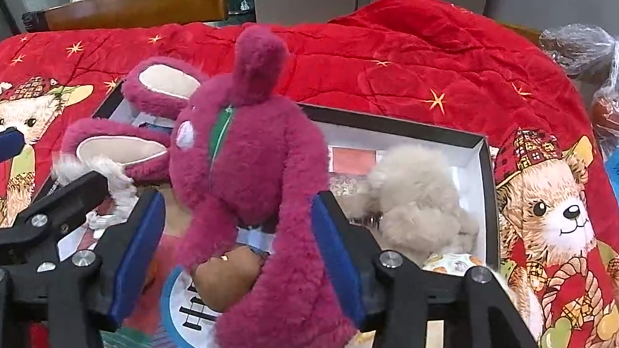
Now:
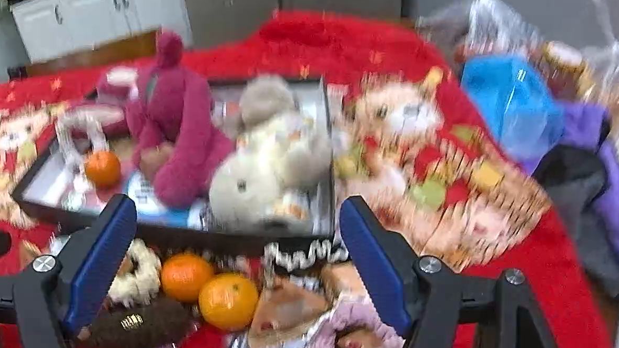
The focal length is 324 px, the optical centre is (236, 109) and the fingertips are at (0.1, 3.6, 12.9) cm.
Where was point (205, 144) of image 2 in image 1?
[316, 282]
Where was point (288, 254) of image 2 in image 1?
out of view
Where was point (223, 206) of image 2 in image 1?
out of view
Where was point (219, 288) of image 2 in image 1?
out of view
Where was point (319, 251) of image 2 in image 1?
out of view
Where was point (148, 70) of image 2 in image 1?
[217, 93]
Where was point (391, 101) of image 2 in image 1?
[551, 192]
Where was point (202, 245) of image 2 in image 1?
out of view
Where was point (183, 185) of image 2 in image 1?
[271, 347]
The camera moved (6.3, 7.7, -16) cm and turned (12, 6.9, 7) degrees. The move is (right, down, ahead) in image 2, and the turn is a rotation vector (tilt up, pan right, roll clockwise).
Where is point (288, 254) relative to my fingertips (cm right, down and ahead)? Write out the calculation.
Same point in image 1: out of view, so can't triangulate
Depth ≈ 19.5 cm
Right of the camera ≈ 3.5 cm
Down from the camera ≈ 9.5 cm
Offset = (right, down, depth) - fingertips = (3.5, 9.5, 19.5) - (0.1, 3.6, 12.9) = (3.4, 5.9, 6.6) cm
Between the fingers? no
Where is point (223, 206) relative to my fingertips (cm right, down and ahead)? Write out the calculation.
Same point in image 1: out of view, so can't triangulate
Depth ≈ 22.2 cm
Right of the camera ≈ -0.9 cm
Down from the camera ≈ 6.9 cm
Offset = (right, down, depth) - fingertips = (-0.9, 6.9, 22.2) - (0.1, 3.6, 12.9) = (-1.0, 3.3, 9.3) cm
Between the fingers? no
